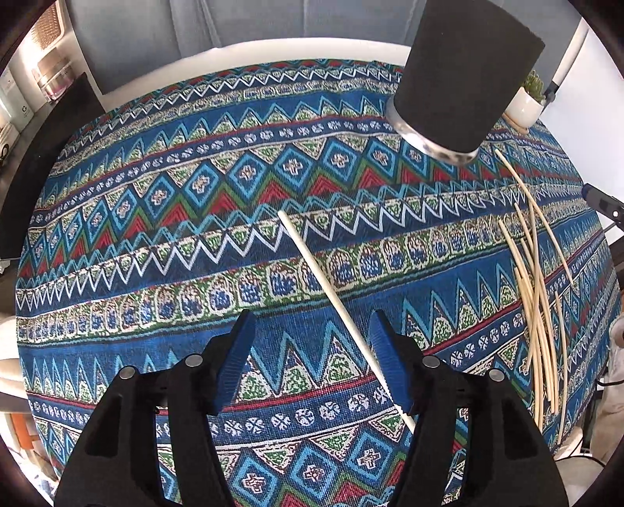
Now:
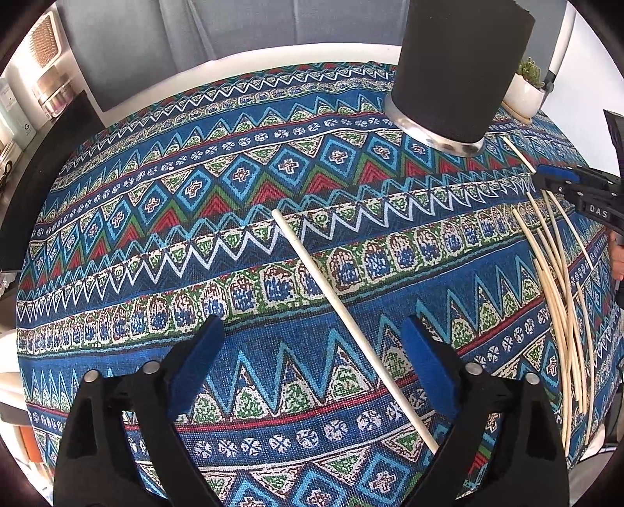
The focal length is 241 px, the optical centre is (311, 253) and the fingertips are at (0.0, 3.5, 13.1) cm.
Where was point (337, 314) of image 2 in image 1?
[334, 308]
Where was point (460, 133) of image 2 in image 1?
[456, 144]
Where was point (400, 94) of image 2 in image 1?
[404, 102]
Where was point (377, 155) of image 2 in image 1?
[376, 161]
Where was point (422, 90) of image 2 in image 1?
[424, 101]
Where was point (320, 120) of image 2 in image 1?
[324, 121]
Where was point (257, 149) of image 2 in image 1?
[262, 147]
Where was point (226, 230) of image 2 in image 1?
[234, 227]
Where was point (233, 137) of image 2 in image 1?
[238, 132]
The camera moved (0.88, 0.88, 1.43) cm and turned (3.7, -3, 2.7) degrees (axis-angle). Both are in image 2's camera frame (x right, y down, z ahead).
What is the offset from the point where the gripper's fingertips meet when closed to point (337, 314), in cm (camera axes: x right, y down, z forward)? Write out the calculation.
In image 1: (334, 308)
Lens distortion: small
With the camera's turn undone = (334, 308) rotated by (-3.7, 3, -2.7) degrees = (350, 324)
Disparity in x = 350 − 337 = 13 px
Pixels from centre = 350 − 311 = 39 px
Depth = (focal length × move right − pixels from centre × move ahead) / disparity = (241 × 0.88 − 39 × 1.43) / 13 = (212.08 − 55.77) / 13 = 156.31 / 13 = 12.0 cm
Right of the camera = (x − centre x) × depth / focal length = (337 − 311) × 12.0 / 241 = 1.3 cm
Down from the camera = (y − centre y) × depth / focal length = (314 − 253) × 12.0 / 241 = 3.0 cm
From the fingertips = (right, down, depth) − fingertips = (1.3, 3.0, 12.0) − (0.0, 3.5, 13.1) = (1.3, -0.5, -1.1) cm
Would the fingertips close on that exact spot? yes
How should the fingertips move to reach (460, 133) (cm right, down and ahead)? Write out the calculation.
In image 1: (456, 144)
Lens distortion: too large to triangulate
Depth ≈ 16.4 cm
Right of the camera ≈ 13.3 cm
Down from the camera ≈ -10.7 cm
From the fingertips = (right, down, depth) − fingertips = (13.3, -10.7, 16.4) − (0.0, 3.5, 13.1) = (13.3, -14.2, 3.3) cm
Would the fingertips close on that exact spot? no
